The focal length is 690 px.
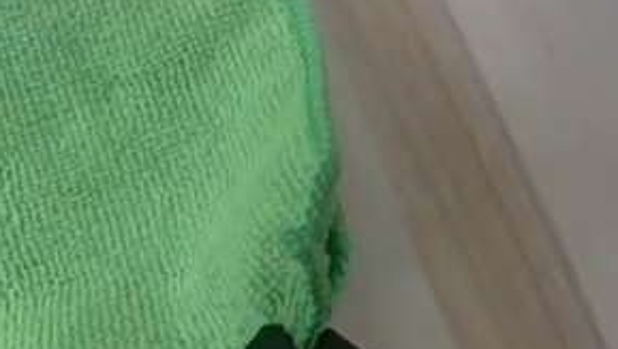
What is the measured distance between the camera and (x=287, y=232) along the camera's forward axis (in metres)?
0.133

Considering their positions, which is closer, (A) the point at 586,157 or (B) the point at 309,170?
(B) the point at 309,170

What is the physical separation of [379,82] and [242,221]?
0.053 meters

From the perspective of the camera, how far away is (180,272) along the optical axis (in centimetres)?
14.0

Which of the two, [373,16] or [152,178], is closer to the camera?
[152,178]

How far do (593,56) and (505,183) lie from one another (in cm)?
4.1

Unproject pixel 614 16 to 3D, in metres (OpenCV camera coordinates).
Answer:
(0.076, -0.039, 0.187)

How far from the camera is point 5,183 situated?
14.4 centimetres

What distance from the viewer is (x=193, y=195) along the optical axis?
14.5 cm

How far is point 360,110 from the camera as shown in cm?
16.7

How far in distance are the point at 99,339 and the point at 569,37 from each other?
0.134m

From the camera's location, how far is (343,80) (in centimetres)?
16.8

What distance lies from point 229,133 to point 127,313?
44 millimetres

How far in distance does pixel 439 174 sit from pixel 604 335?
5.2 centimetres

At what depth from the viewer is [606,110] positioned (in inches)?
7.04

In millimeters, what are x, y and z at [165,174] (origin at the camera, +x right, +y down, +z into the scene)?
(-31, 0, 148)

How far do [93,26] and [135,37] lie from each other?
10mm

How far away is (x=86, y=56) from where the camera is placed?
0.504 feet

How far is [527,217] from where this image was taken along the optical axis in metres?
0.167

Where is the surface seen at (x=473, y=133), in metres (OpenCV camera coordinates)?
(0.038, -0.009, 0.171)

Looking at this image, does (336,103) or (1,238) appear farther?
(336,103)
